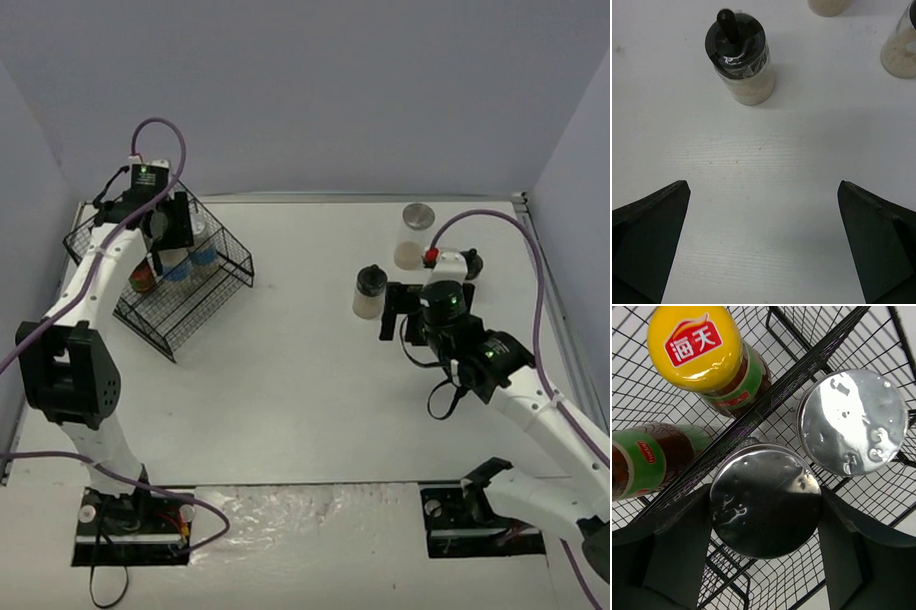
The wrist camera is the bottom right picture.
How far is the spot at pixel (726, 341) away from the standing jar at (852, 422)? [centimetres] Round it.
~7 centimetres.

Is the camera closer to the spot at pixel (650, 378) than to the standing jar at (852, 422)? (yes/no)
No.

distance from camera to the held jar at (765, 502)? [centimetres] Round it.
~12 centimetres.

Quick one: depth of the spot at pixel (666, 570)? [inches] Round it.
~3 inches.

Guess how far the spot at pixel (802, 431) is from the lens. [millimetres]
~129 millimetres.

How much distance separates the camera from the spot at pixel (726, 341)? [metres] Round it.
~0.09 metres.

